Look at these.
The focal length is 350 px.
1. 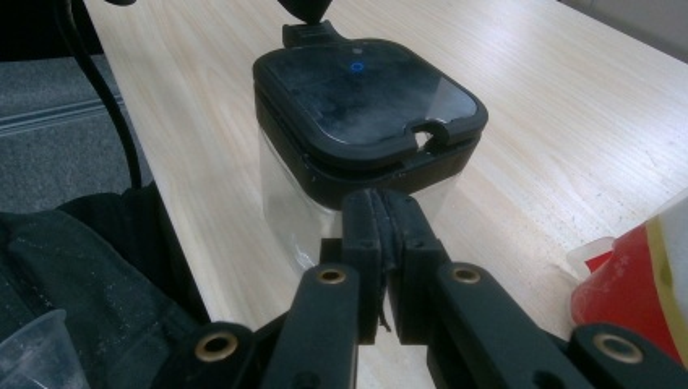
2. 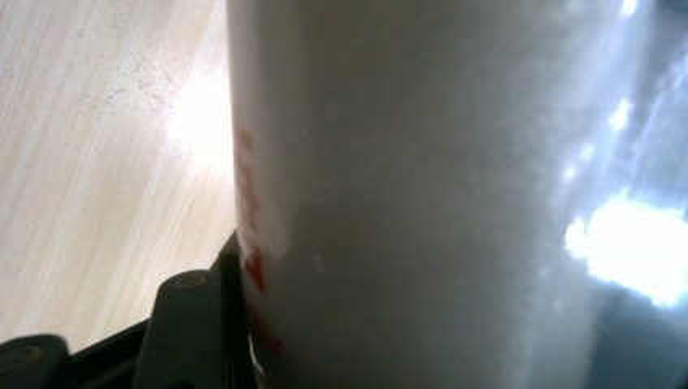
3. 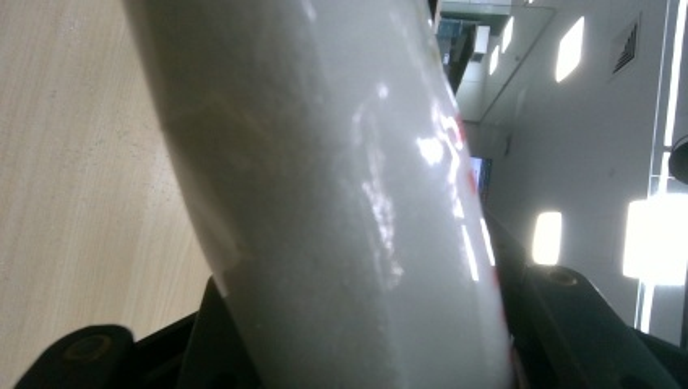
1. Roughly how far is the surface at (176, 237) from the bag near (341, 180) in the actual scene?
264 mm
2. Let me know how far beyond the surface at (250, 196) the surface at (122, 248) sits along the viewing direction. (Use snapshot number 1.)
36 mm
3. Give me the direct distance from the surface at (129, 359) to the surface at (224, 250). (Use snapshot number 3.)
27 mm
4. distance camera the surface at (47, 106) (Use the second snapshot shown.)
150 mm
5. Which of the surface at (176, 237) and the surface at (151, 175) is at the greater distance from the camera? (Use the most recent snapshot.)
the surface at (176, 237)
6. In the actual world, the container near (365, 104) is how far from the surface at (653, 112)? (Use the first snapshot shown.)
368 mm
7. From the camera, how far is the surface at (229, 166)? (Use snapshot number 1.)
221 mm
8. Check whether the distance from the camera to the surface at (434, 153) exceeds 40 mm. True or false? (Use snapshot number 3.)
true
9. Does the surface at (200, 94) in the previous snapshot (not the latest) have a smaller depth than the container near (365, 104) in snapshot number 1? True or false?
false
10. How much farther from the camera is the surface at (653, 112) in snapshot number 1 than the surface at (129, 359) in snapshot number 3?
275 mm
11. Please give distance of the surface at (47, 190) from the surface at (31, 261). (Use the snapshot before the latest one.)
37 mm
